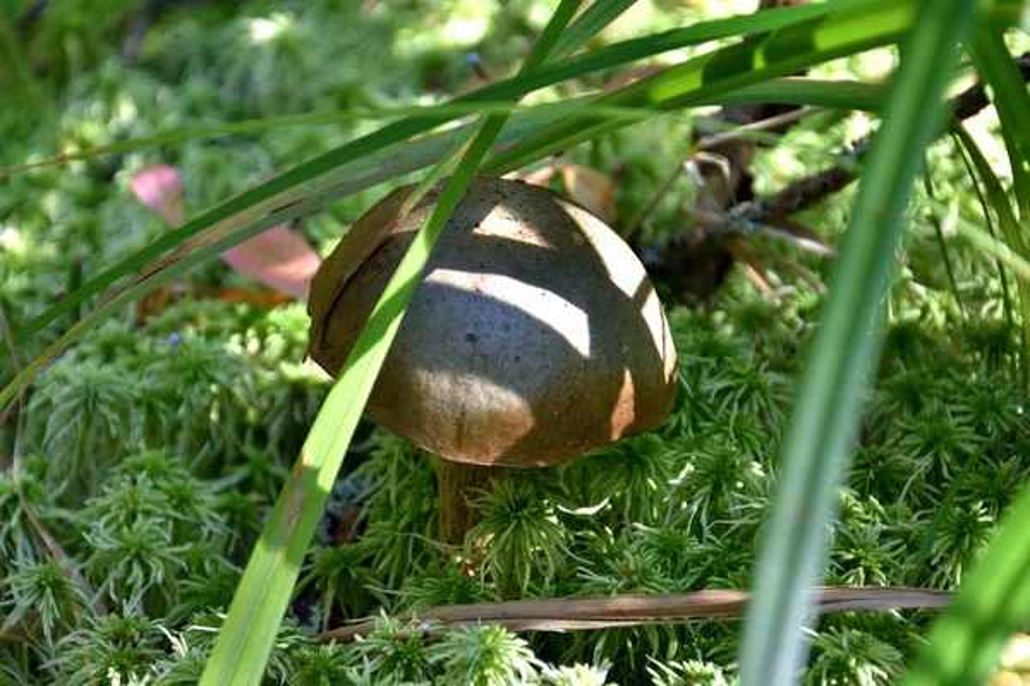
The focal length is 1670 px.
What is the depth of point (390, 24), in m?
0.482
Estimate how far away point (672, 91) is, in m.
0.263
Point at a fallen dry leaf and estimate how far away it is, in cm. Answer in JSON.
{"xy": [244, 258], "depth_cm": 37.7}
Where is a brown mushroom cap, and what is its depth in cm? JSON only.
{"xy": [505, 328], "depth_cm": 28.2}
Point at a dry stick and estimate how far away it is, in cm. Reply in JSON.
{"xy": [648, 607], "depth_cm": 28.6}
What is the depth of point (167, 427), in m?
0.365
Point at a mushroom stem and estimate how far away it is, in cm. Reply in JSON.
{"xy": [462, 496], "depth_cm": 32.2}
